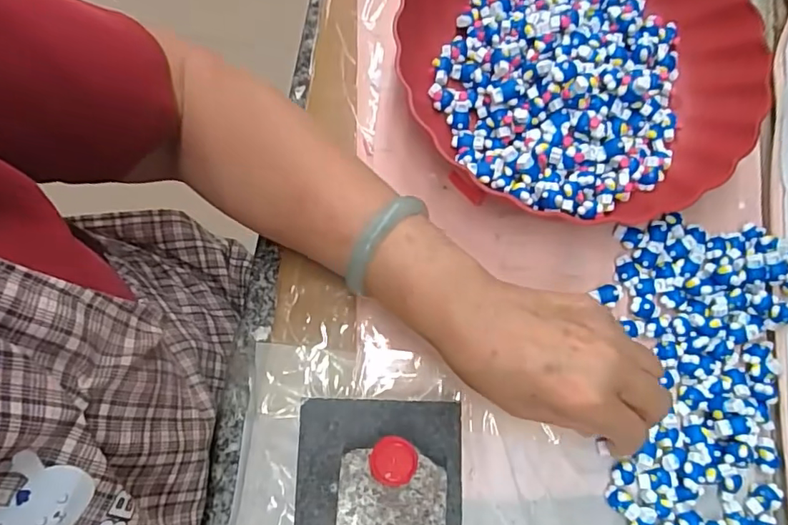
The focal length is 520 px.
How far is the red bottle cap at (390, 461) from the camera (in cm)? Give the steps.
Endpoints: (393, 435), (393, 488)
Actual size ≈ 2.9 cm
Size in pixels = 488 − 435 = 53 px
Distance = focal length × actual size ÷ size in pixels = 520 × 2.9 ÷ 53 = 28.5 cm
